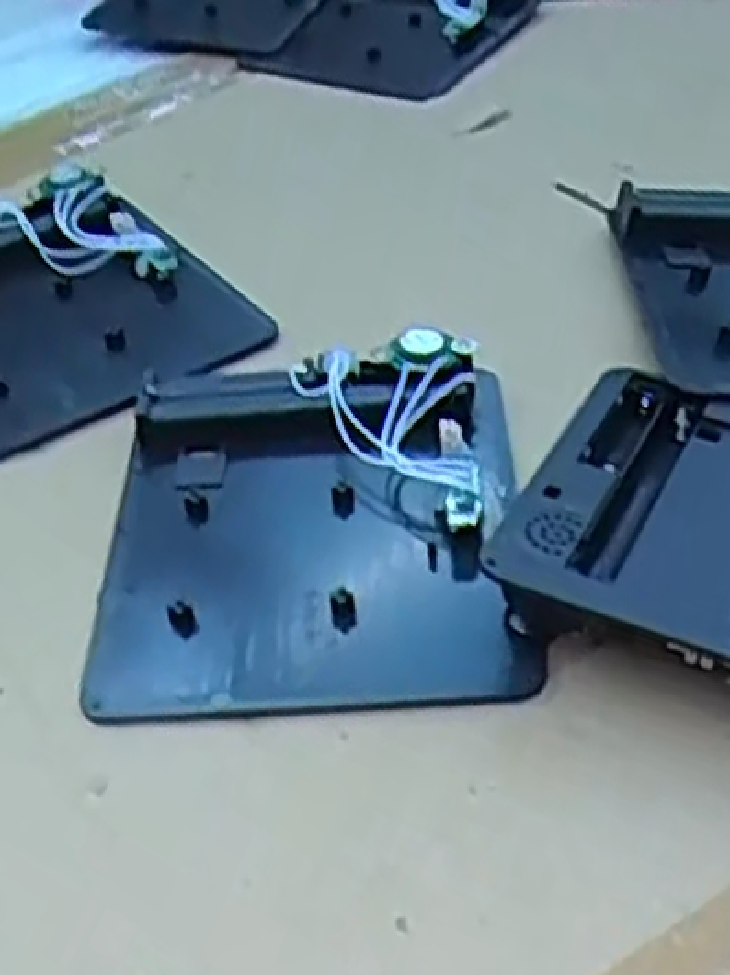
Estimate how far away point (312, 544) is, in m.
0.334
